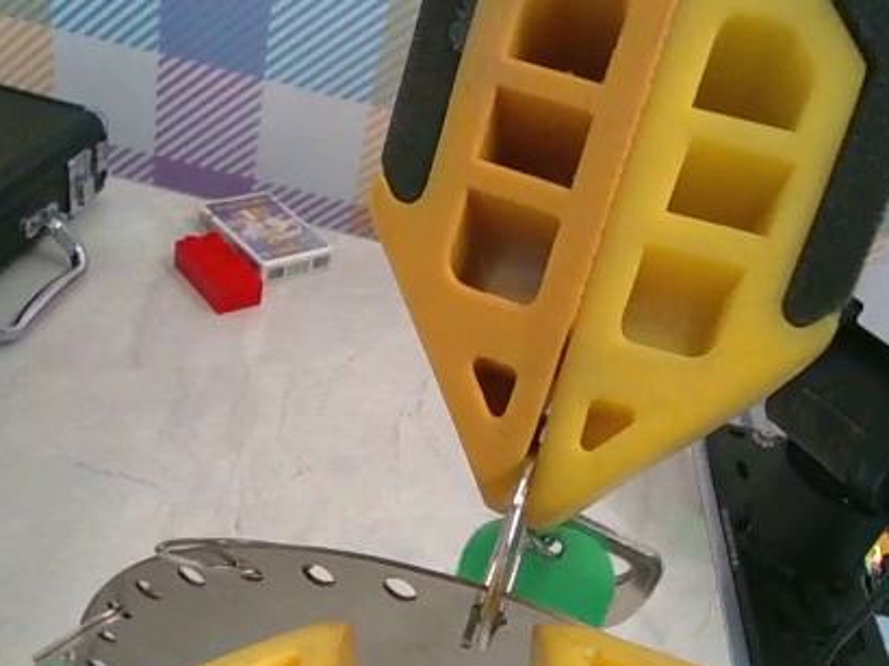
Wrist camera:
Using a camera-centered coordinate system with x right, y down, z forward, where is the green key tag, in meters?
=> [0.018, 0.030, 0.111]
